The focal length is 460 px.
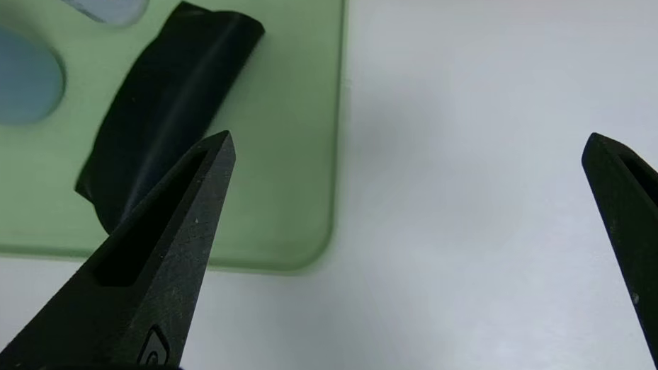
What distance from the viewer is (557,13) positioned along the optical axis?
0.315 meters

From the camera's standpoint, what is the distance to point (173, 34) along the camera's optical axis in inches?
12.66

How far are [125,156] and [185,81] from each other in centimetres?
6.5

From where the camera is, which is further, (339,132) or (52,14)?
(52,14)

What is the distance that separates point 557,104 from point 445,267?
139mm

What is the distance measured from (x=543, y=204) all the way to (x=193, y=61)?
25.7cm

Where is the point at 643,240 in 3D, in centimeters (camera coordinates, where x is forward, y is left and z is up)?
(8.5, -6.2, -1.1)

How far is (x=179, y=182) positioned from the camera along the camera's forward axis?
3.89 inches

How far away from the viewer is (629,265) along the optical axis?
0.091 meters

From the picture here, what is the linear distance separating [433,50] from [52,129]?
0.298 meters

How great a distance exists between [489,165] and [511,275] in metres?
0.077

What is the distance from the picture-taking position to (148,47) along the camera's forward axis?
0.328 m

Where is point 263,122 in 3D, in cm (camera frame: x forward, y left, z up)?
(34.3, 4.8, 4.7)

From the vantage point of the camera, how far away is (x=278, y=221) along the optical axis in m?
0.336

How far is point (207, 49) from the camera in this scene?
31.3cm

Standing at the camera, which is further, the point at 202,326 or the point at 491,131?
the point at 202,326

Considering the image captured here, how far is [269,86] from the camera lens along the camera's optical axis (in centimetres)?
34.5

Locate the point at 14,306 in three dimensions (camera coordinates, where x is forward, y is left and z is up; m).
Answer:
(0.367, 0.235, -0.091)

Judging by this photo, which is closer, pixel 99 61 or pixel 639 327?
pixel 639 327

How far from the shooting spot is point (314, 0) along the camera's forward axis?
1.130ft

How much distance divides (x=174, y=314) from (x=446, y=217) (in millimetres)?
256
